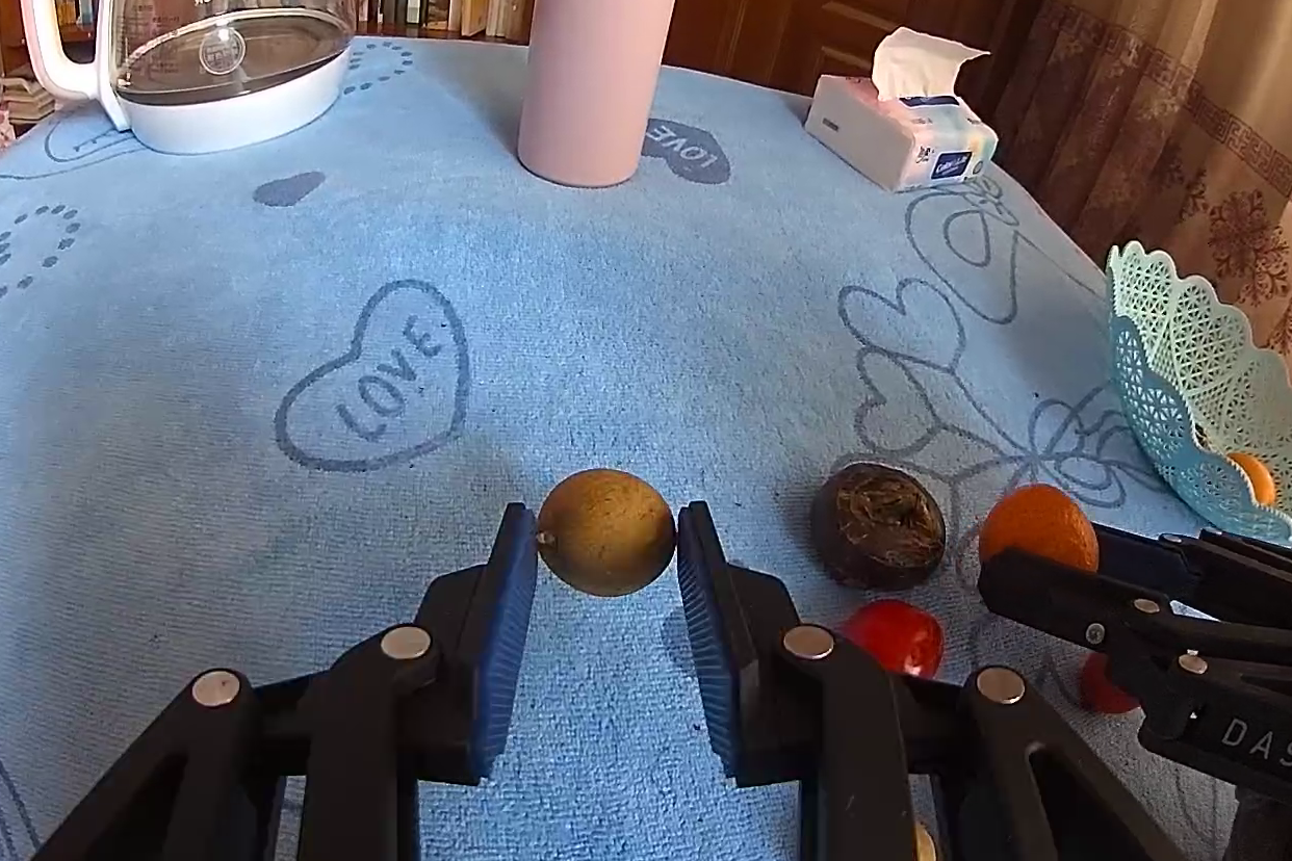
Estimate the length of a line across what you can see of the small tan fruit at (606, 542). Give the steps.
Physical span ≈ 2.6 cm
Endpoints: (606, 469), (606, 596)
Apparent span = 596 - 469 = 127 px
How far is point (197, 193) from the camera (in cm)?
24.3
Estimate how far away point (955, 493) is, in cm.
20.2
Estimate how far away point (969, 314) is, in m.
0.287
